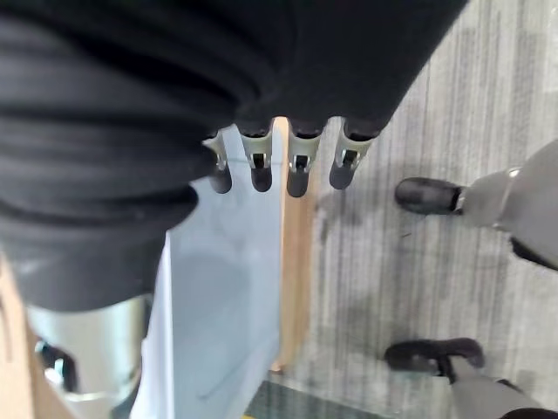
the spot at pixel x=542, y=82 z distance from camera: 46.9 centimetres
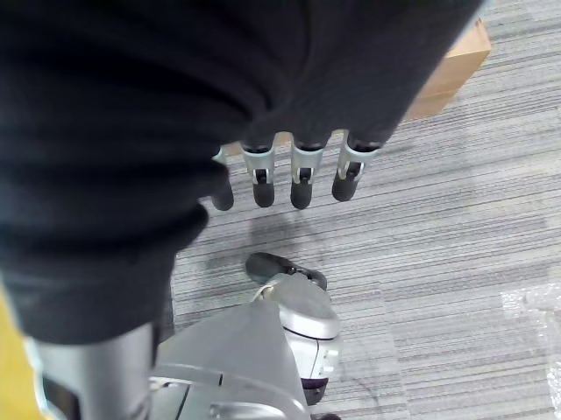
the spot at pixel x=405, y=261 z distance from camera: 57.5 centimetres
